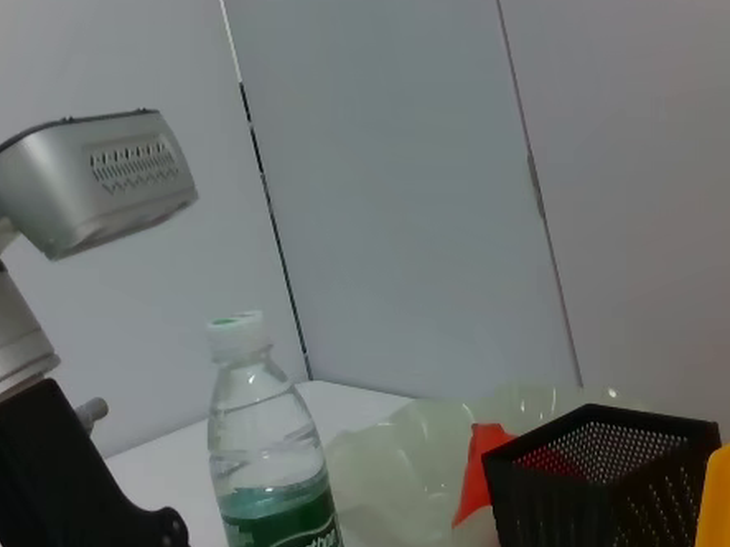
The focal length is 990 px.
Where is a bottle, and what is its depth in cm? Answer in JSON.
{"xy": [264, 442], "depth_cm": 50.2}
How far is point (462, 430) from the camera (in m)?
0.683
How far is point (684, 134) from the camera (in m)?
0.612
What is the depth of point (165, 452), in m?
0.929
